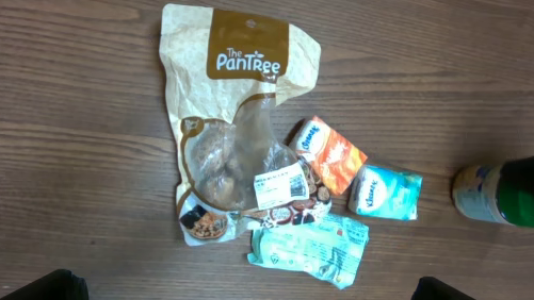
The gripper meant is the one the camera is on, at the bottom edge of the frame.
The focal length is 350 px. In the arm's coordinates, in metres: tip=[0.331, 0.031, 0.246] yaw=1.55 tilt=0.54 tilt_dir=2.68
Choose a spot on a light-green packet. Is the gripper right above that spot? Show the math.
Light-green packet: pixel (316, 248)
Where the gripper would land: (180, 211)
Offset right in the picture ≈ 0.132 m
Offset up in the picture ≈ -0.037 m
Picture right, in the arm's axes = (cos(yaw), sin(yaw)) = (cos(1.55), sin(1.55)) = (0.021, 1.000)
Picture up, in the arm's axes = (-sin(yaw), cos(yaw)) = (-1.000, 0.021)
Move = offset right * picture right + offset up * picture up = 0.132 * (0.021, 1.000) + (-0.037) * (-1.000, 0.021) = (0.040, 0.131) m
Target = tip + move = (0.331, 0.031) + (0.040, 0.131) = (0.371, 0.162) m
Length of the move = sqrt(0.040^2 + 0.131^2) = 0.137 m
Lined up (within 0.02 m)? 0.137 >= 0.02, so no
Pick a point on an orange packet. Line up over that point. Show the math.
Orange packet: pixel (323, 147)
Where the gripper would land: (180, 211)
Offset right in the picture ≈ 0.138 m
Offset up in the picture ≈ 0.064 m
Picture right, in the arm's axes = (cos(yaw), sin(yaw)) = (cos(1.55), sin(1.55)) = (0.021, 1.000)
Picture up, in the arm's axes = (-sin(yaw), cos(yaw)) = (-1.000, 0.021)
Move = offset right * picture right + offset up * picture up = 0.138 * (0.021, 1.000) + 0.064 * (-1.000, 0.021) = (-0.061, 0.139) m
Target = tip + move = (0.331, 0.031) + (-0.061, 0.139) = (0.270, 0.170) m
Length of the move = sqrt((-0.061)^2 + 0.139^2) = 0.152 m
Lined up before moving (within 0.02 m)? 0.152 >= 0.02, so no
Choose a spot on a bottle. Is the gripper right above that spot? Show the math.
Bottle: pixel (522, 193)
Where the gripper would land: (180, 211)
Offset right in the picture ≈ 0.319 m
Offset up in the picture ≈ 0.021 m
Picture right, in the arm's axes = (cos(yaw), sin(yaw)) = (cos(1.55), sin(1.55)) = (0.021, 1.000)
Picture up, in the arm's axes = (-sin(yaw), cos(yaw)) = (-1.000, 0.021)
Move = offset right * picture right + offset up * picture up = 0.319 * (0.021, 1.000) + 0.021 * (-1.000, 0.021) = (-0.014, 0.319) m
Target = tip + move = (0.331, 0.031) + (-0.014, 0.319) = (0.317, 0.350) m
Length of the move = sqrt((-0.014)^2 + 0.319^2) = 0.319 m
Lined up (within 0.02 m)? 0.319 >= 0.02, so no
